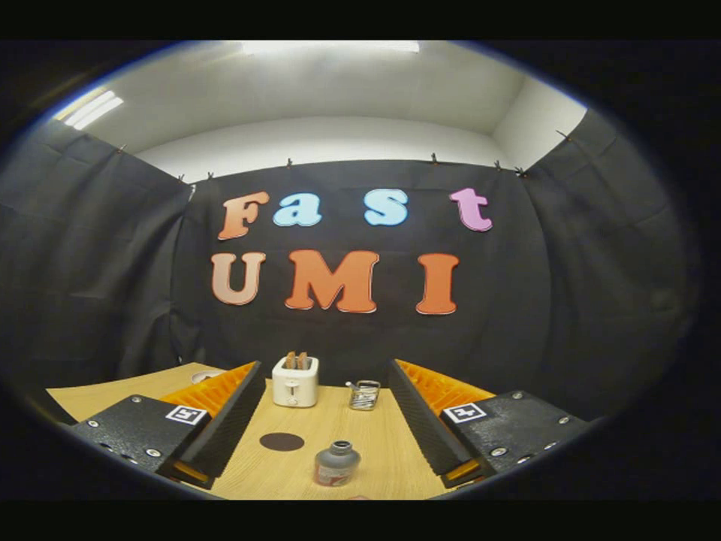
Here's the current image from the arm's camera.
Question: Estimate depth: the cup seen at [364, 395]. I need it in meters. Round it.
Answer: 0.68

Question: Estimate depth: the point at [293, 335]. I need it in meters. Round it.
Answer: 1.00

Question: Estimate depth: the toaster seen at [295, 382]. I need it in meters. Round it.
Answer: 0.62

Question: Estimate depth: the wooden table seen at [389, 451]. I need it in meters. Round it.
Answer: 0.45

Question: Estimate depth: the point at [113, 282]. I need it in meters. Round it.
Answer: 0.65

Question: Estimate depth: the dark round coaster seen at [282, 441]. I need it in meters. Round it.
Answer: 0.44

